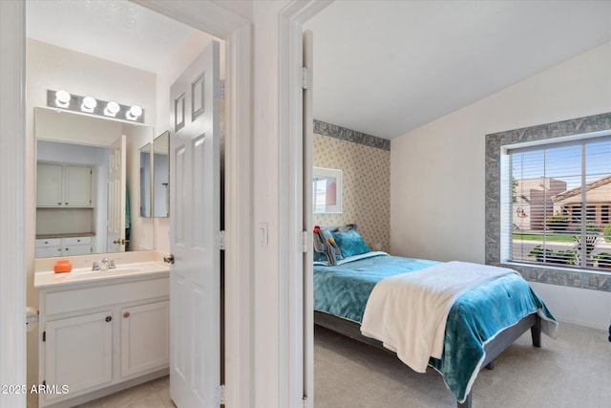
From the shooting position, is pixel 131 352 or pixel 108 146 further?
pixel 108 146

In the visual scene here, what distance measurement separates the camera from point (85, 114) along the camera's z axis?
2.38m

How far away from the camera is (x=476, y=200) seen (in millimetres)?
4207

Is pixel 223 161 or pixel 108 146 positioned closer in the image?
pixel 223 161

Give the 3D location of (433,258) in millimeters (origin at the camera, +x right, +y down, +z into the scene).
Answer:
(1943, 824, 4633)

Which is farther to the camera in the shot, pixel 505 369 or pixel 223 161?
pixel 505 369

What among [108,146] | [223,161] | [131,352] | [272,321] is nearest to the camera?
[272,321]

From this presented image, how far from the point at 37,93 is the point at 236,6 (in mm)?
1740

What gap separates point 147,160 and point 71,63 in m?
0.86

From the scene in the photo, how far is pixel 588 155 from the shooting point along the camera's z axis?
3.52 meters

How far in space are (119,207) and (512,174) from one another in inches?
180

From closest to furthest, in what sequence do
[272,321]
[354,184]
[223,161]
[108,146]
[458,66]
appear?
[272,321], [223,161], [108,146], [458,66], [354,184]

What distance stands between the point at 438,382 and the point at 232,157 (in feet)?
7.17

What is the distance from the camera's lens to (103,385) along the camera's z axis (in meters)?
2.00

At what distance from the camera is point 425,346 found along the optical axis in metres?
1.98

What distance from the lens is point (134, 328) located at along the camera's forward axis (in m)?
2.12

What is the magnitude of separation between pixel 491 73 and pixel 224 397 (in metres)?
4.09

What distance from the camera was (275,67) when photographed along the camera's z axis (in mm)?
1337

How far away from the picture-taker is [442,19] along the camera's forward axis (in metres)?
2.61

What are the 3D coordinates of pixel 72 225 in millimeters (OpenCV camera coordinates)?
(-1754, 165, 2301)

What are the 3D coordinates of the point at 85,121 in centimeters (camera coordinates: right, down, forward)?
(-171, -64, 238)

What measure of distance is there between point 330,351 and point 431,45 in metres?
3.02

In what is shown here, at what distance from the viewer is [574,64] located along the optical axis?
3467 mm
